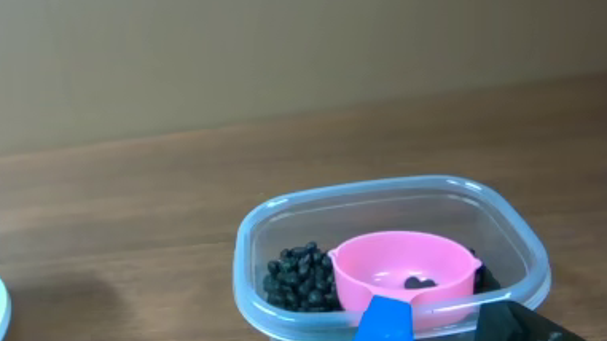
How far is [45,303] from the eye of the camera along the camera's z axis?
0.378m

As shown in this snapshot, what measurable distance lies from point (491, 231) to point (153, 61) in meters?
0.419

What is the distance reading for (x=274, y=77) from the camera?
0.610 meters

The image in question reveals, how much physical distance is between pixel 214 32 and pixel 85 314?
1.119 feet

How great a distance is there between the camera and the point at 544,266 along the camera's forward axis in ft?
0.884

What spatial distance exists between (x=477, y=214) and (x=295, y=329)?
0.145m

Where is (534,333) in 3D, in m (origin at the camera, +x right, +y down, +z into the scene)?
(0.036, 0.025, 0.088)

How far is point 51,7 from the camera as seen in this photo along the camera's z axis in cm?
54.0

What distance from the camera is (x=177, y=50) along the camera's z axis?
580 millimetres

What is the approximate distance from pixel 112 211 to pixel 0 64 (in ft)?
0.833

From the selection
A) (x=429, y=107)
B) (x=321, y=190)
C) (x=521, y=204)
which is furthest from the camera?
(x=429, y=107)

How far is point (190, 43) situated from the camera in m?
0.579

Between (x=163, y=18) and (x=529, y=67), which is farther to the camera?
(x=529, y=67)

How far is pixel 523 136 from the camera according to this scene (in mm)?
528

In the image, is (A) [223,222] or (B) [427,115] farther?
(B) [427,115]

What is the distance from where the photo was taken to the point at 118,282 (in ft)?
1.283

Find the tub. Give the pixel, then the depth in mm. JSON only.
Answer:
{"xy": [284, 227], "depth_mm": 337}

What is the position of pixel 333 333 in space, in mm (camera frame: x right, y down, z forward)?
(13, 75, 247)
